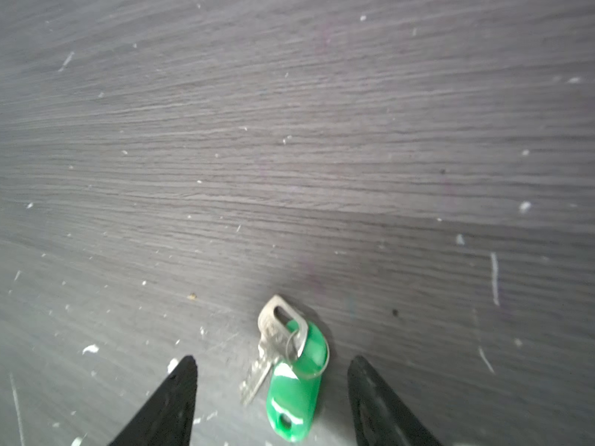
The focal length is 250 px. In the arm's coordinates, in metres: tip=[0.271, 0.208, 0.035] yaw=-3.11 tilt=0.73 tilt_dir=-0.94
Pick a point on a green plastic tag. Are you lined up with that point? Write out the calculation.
Green plastic tag: at (294, 387)
Spot straight below the gripper: (290, 350)
Error right in the picture ≈ 0.003 m
Error up in the picture ≈ -0.014 m
Picture right, in the arm's axes = (cos(yaw), sin(yaw)) = (cos(-3.11), sin(-3.11)) = (-1.000, -0.032)
Picture up, in the arm's axes = (-sin(yaw), cos(yaw)) = (0.032, -1.000)
Move = error right * picture right + error up * picture up = 0.003 * (-1.000, -0.032) + (-0.014) * (0.032, -1.000) = (-0.003, 0.014) m
Target = tip + move = (0.271, 0.208) + (-0.003, 0.014) = (0.268, 0.222) m
Distance to move = sqrt((-0.003)^2 + 0.014^2) = 0.014 m
Lined up (within 0.02 m)? 0.014 < 0.02, so yes
